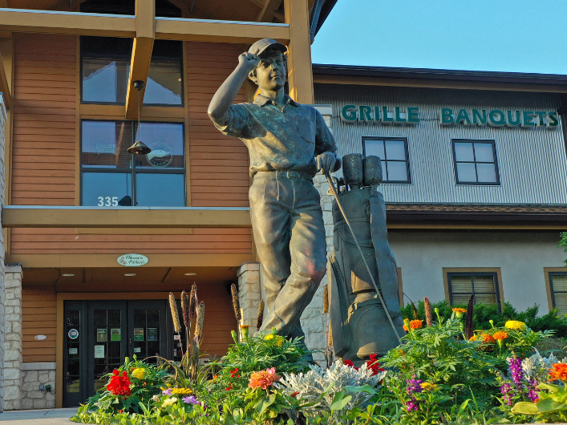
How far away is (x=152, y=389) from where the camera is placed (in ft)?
17.4

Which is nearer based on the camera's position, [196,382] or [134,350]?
[196,382]

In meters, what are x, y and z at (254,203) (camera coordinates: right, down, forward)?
(-0.21, -0.07, 4.98)

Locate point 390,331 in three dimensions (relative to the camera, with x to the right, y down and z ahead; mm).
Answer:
(754, 836, 4917)

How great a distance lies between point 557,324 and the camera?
37.4ft

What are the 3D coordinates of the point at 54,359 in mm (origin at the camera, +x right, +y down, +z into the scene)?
(-4617, 2962, 14075)

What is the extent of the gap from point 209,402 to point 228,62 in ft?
38.0

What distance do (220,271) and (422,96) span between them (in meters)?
6.22

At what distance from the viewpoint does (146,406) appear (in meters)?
5.00

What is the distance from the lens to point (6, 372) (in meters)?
12.6

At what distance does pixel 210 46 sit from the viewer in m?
14.9

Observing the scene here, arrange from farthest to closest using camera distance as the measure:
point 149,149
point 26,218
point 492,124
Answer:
point 492,124 → point 149,149 → point 26,218

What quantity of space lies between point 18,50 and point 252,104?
10505 mm

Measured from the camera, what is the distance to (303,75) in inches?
446

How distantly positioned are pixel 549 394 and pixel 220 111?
269 cm

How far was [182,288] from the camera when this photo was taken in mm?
15421

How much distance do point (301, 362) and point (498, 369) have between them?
1.12 m

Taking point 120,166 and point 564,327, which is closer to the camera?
point 564,327

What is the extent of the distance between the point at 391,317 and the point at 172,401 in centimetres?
176

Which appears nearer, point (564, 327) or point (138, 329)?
point (564, 327)

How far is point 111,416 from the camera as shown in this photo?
15.2 feet

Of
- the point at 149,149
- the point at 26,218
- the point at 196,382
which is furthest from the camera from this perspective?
the point at 149,149

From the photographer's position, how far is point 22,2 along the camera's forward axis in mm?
14338
